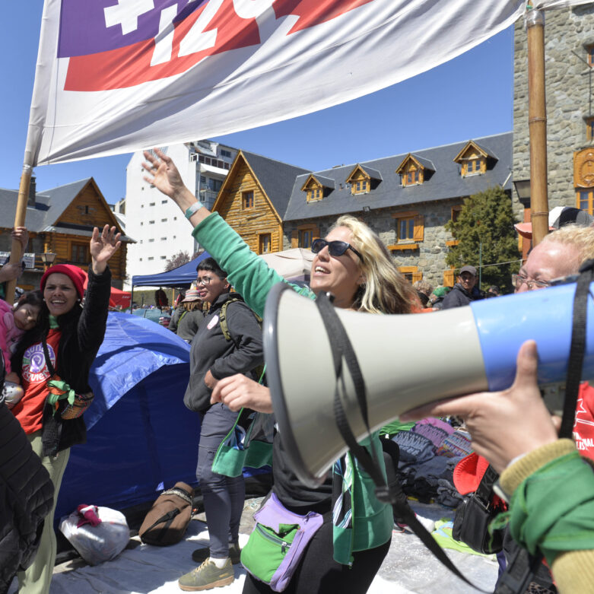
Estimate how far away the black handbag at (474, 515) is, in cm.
169.6
